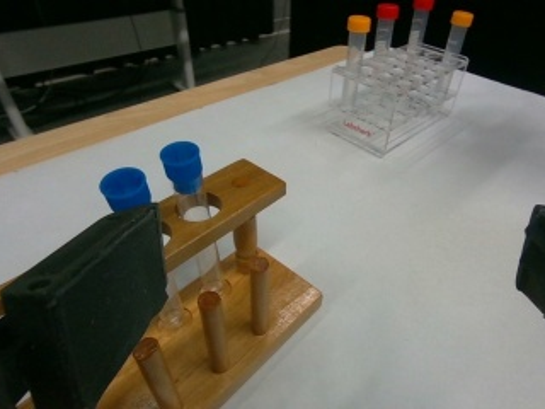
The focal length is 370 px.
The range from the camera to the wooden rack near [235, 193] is 20 centimeters.
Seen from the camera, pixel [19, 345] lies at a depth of 6 centimeters.
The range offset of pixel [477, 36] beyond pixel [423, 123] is 50 centimeters.
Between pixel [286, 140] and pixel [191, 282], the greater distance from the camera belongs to pixel [286, 140].
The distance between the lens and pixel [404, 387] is 20 centimeters.
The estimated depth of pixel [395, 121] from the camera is 38 centimeters.
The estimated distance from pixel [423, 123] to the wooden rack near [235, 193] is 33 centimeters.
